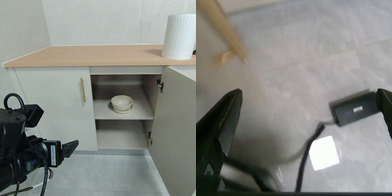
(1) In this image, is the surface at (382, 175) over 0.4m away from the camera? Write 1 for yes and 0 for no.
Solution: 1
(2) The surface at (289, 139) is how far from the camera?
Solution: Roughly 0.751m.
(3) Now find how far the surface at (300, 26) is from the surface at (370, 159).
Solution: Roughly 0.643m.
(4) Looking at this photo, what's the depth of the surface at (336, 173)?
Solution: Roughly 0.744m.
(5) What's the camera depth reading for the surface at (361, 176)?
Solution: Roughly 0.744m.
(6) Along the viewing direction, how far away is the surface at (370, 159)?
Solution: Roughly 0.748m.
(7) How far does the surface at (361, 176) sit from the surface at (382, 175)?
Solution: Roughly 0.094m.
